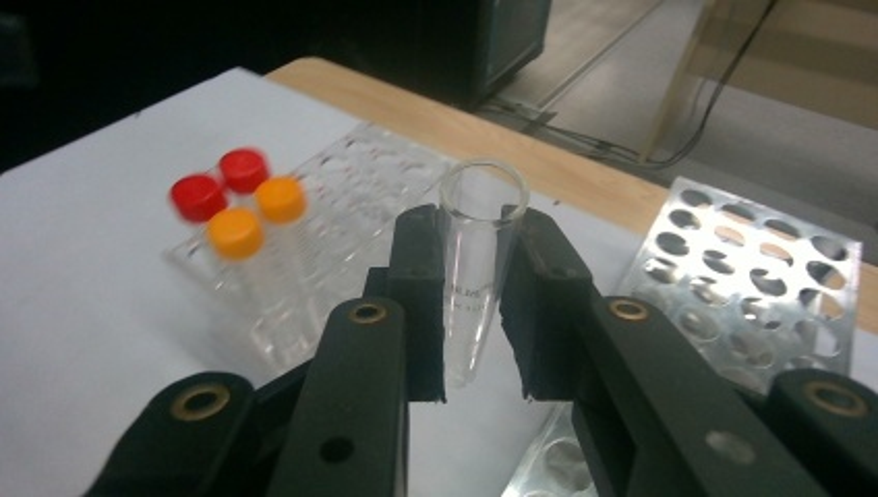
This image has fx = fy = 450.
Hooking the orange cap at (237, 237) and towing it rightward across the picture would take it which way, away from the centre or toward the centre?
toward the centre
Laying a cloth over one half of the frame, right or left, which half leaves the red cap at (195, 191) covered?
left
